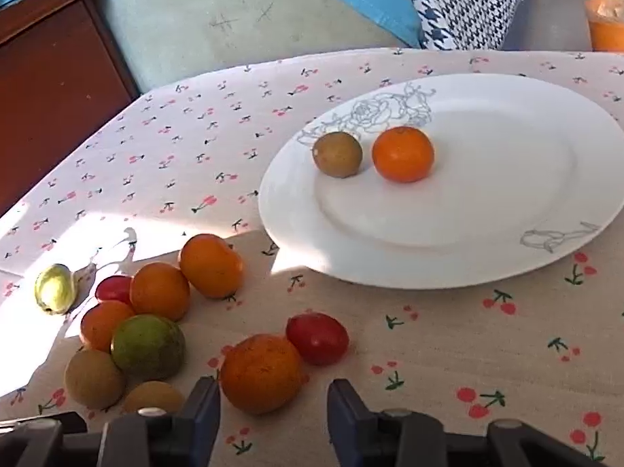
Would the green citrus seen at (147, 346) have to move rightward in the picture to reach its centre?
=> yes
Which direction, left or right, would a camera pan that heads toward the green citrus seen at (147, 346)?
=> left
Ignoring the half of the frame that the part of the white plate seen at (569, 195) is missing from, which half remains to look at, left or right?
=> right
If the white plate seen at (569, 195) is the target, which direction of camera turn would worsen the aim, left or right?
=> left
